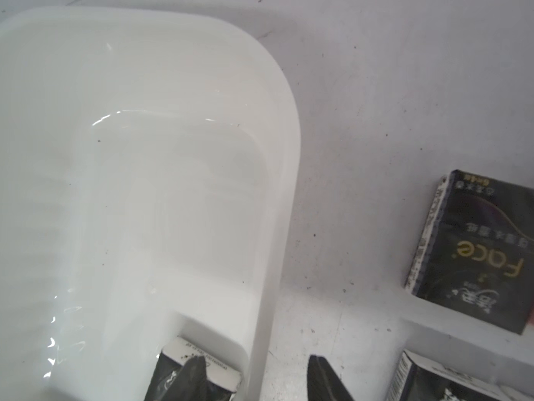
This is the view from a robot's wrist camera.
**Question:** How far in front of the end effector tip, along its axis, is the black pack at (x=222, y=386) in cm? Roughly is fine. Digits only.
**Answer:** 3

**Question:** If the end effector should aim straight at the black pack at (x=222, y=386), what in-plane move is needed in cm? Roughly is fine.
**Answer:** left: 2 and down: 5

